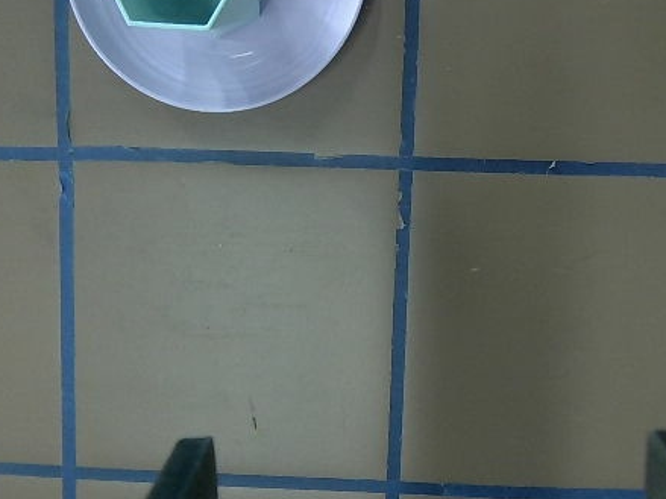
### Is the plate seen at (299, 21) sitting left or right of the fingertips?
Left.

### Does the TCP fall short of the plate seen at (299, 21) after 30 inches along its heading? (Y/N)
N

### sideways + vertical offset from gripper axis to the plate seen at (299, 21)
Left by 2.5 inches / up by 5.6 inches.

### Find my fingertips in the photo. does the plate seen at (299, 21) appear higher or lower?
Higher.

